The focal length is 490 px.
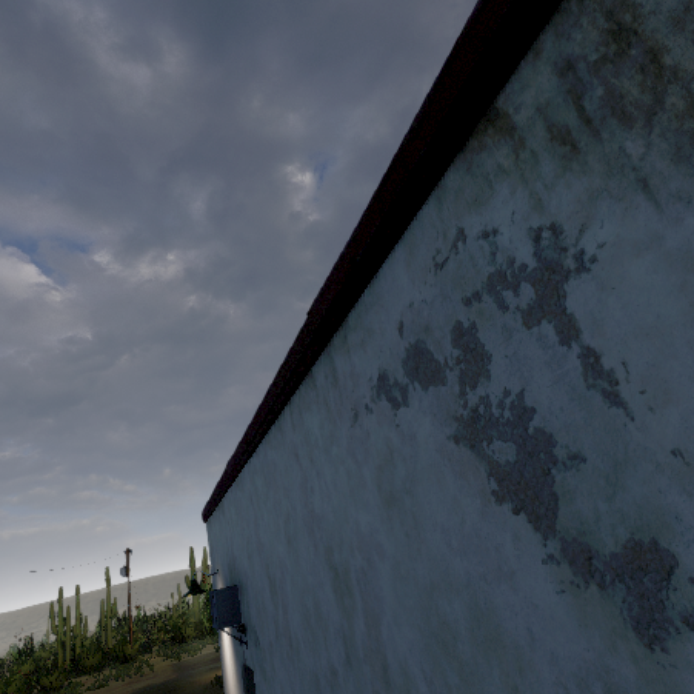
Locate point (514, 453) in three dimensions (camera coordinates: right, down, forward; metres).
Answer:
(0.61, 0.38, 1.83)

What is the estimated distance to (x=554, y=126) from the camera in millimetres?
1529

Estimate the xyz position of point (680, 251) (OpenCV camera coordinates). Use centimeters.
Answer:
(81, -24, 122)

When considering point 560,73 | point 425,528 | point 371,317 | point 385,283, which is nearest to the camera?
point 560,73

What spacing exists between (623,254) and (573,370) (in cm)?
38

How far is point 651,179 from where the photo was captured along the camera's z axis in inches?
50.0

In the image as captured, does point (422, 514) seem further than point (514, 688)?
Yes

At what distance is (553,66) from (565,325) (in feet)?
2.63

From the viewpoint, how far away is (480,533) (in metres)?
2.06

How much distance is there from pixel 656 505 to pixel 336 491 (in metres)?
2.48

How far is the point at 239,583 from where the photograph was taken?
804 cm

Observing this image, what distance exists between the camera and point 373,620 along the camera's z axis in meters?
3.15

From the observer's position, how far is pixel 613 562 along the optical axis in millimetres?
1493

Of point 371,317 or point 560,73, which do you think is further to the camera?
point 371,317

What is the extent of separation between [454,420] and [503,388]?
37cm

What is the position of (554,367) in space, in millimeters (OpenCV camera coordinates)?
(669, 60, 1622)

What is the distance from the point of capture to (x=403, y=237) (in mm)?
2419

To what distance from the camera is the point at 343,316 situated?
3.13 meters

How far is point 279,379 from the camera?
14.7 ft

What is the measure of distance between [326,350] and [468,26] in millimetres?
2223

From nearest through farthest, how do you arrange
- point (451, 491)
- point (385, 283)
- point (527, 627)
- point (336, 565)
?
point (527, 627)
point (451, 491)
point (385, 283)
point (336, 565)

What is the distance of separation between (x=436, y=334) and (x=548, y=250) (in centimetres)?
73

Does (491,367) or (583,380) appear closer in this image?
(583,380)
